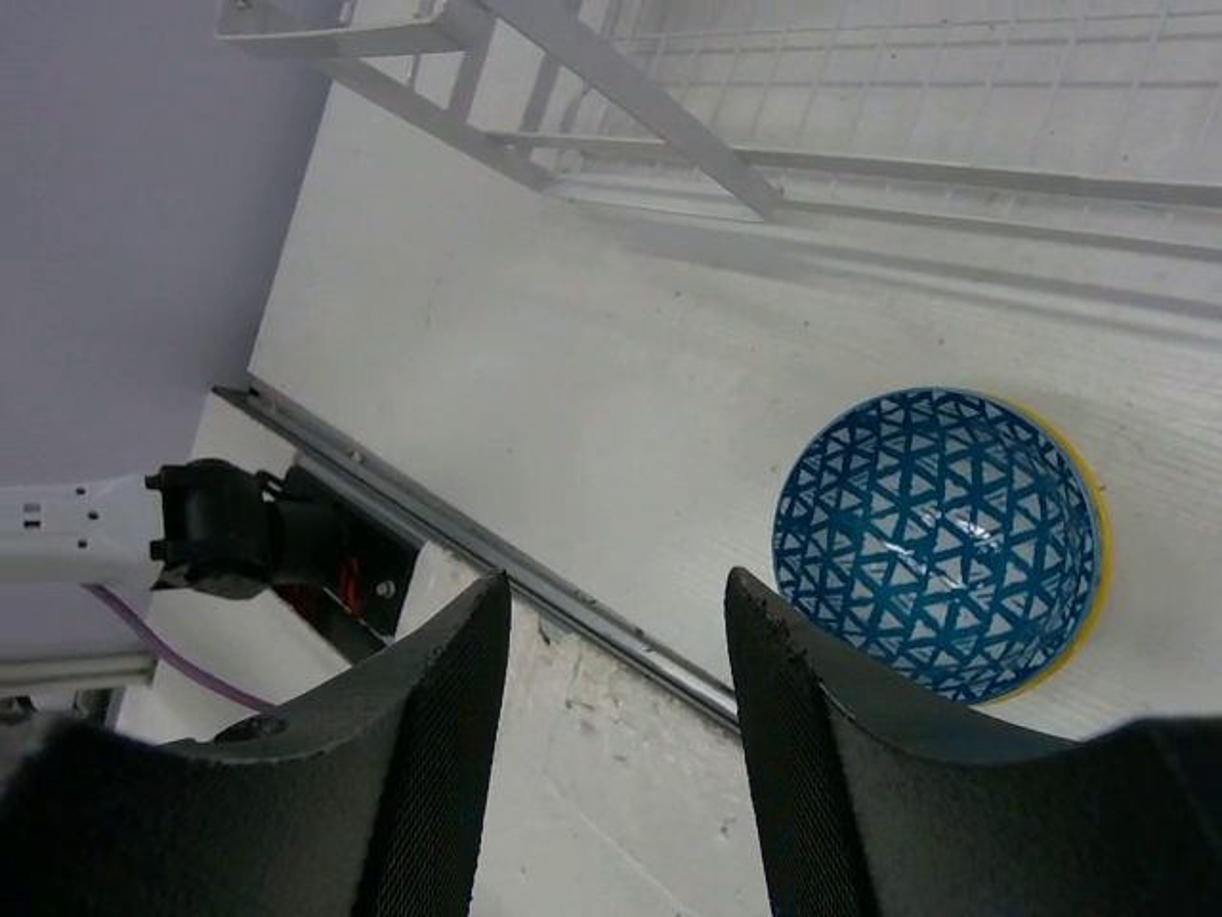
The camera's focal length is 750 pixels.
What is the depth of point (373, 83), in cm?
33.0
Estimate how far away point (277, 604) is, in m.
0.659
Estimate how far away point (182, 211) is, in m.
0.701
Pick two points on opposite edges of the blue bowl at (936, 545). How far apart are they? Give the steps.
Physical size: about 11.7 cm
Edges: (802, 453), (1095, 618)
Size in pixels = sqrt((1095 - 802)^2 + (618 - 453)^2) = 336 px
